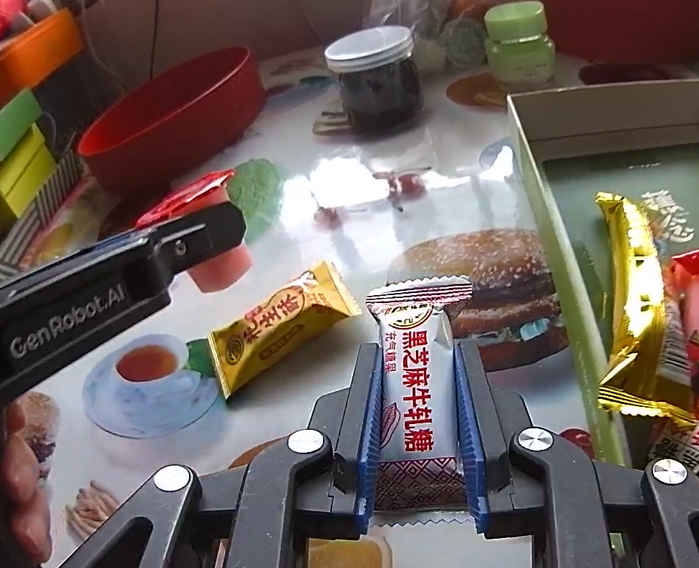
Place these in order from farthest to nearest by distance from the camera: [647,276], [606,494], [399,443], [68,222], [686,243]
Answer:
[68,222] → [686,243] → [647,276] → [399,443] → [606,494]

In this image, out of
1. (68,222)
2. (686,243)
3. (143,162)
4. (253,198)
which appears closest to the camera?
(686,243)

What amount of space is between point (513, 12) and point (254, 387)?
31.4cm

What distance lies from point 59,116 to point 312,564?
2.203 feet

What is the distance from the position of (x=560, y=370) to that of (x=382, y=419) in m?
0.098

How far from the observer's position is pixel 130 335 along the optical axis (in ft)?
0.847

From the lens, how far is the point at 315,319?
20.4cm

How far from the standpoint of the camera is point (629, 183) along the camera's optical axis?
20.6cm

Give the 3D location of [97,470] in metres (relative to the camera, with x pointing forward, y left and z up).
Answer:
(0.199, 0.142, -0.105)

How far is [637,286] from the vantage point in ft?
0.440

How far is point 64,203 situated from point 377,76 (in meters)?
0.402

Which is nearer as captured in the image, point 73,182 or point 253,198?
point 253,198

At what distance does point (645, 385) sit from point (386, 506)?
0.087 m

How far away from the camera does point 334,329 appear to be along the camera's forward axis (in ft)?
0.697

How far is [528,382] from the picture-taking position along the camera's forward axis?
6.42 inches

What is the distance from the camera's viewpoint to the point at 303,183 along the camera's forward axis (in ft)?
0.996

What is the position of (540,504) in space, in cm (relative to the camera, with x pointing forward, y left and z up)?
(6.3, -3.1, -3.8)

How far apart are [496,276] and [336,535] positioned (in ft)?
0.522

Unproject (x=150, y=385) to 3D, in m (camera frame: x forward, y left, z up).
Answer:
(0.226, 0.113, -0.058)

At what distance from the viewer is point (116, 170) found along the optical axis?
14.25 inches

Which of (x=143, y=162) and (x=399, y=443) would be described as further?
(x=143, y=162)

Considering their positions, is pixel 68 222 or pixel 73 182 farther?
pixel 73 182

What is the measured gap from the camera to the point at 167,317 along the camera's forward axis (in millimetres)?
257
